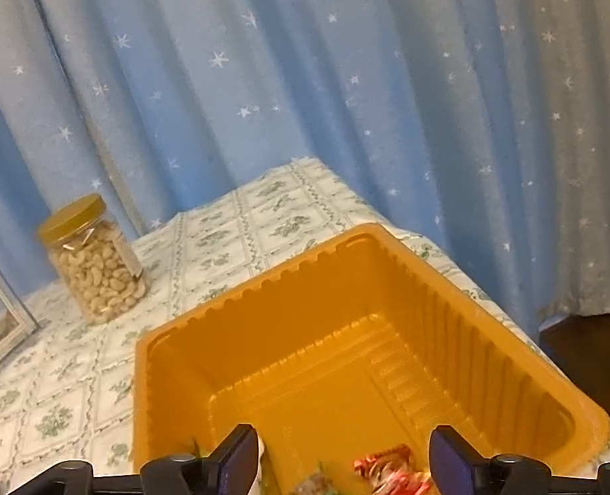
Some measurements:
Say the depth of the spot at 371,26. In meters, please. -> 0.857 meters
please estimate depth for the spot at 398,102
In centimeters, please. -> 92.7 centimeters
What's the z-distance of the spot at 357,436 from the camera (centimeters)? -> 29.3 centimeters
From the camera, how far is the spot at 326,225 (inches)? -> 21.7 inches
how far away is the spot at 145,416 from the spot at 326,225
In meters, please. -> 0.317 meters
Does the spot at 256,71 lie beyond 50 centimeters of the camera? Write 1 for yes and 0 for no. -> 1
